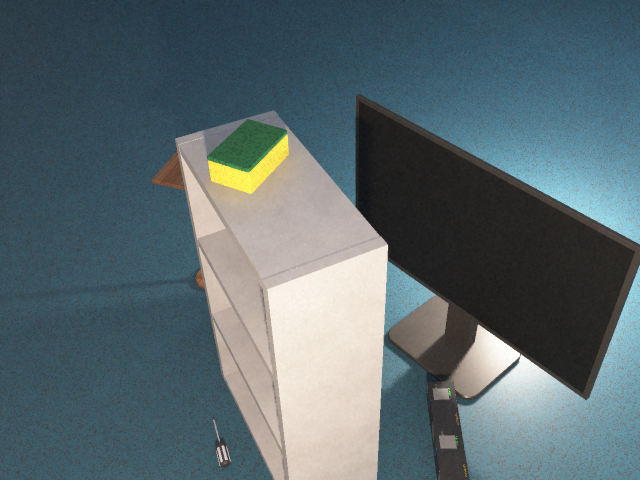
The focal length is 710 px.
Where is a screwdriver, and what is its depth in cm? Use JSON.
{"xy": [222, 451], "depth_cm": 122.2}
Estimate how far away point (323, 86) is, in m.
2.142
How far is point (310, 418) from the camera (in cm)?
97.6
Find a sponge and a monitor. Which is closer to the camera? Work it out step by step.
Sponge: pixel (248, 156), depth ≈ 89.4 cm
Monitor: pixel (488, 260), depth ≈ 119.1 cm
Comparison: 89.4 < 119.1
Closer: sponge
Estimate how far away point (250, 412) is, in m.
1.281
